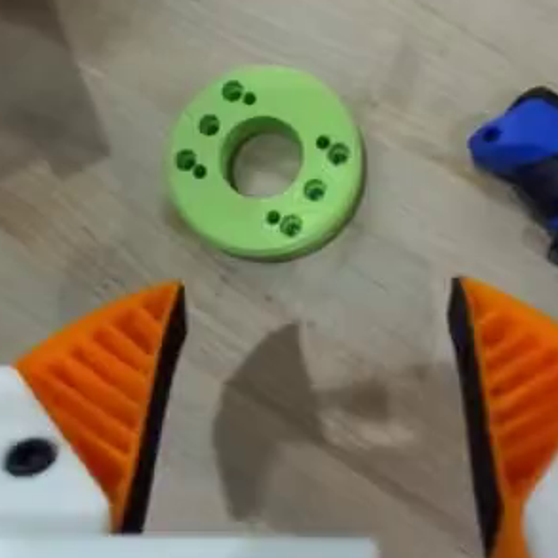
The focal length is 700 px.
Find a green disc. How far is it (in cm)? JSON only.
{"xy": [267, 98], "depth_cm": 31.5}
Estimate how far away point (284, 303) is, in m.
0.32
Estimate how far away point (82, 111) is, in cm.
34.6
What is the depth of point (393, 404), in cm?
30.8
